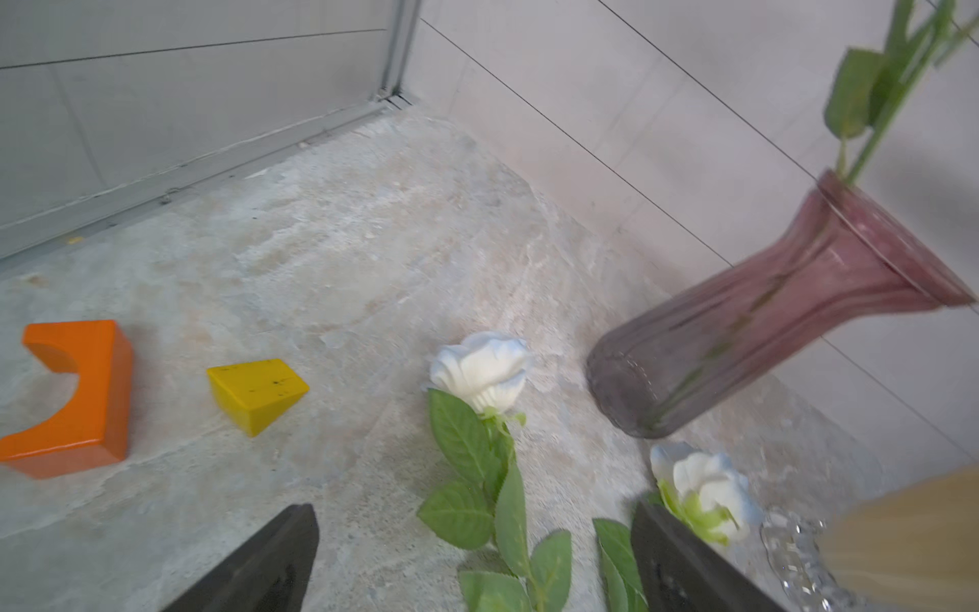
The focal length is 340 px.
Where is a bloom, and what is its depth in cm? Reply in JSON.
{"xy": [481, 368], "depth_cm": 21.9}
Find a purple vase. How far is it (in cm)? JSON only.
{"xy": [848, 266], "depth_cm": 19.9}
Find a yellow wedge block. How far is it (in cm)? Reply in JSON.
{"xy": [256, 389], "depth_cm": 17.7}
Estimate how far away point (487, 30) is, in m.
0.437
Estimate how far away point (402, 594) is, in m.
0.183
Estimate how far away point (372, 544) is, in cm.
18.9
